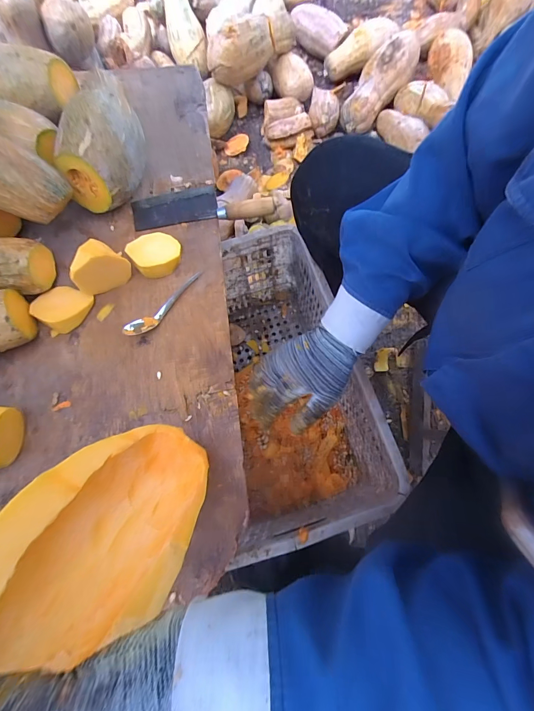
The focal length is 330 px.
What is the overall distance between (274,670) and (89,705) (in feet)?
0.286

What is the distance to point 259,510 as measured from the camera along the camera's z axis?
66.5 cm

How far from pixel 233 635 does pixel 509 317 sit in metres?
0.258

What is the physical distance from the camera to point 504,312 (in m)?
0.225

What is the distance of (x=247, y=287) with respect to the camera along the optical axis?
754 millimetres

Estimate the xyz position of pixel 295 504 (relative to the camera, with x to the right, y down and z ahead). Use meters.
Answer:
(0.057, 0.295, 0.645)

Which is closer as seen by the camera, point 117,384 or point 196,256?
point 117,384

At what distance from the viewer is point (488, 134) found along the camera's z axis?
0.226 metres

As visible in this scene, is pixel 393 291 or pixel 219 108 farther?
pixel 219 108

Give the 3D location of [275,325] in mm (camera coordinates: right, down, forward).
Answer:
(23, -77, 831)

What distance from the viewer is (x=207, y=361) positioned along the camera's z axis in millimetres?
472

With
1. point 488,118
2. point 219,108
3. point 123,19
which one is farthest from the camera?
point 123,19

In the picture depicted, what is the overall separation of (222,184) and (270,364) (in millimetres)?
837

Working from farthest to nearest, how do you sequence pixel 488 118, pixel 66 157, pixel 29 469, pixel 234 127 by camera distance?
pixel 234 127, pixel 66 157, pixel 29 469, pixel 488 118

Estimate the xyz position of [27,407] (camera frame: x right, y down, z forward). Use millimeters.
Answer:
(-348, 75, 476)

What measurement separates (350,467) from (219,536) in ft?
1.304

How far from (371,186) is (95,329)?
442mm

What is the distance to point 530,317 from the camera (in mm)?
206

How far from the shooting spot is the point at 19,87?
22.78 inches

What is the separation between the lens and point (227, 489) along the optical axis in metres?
0.411

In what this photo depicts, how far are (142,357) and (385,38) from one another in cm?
123.7

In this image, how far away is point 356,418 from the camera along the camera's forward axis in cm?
58.8

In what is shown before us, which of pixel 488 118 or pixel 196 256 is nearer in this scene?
pixel 488 118
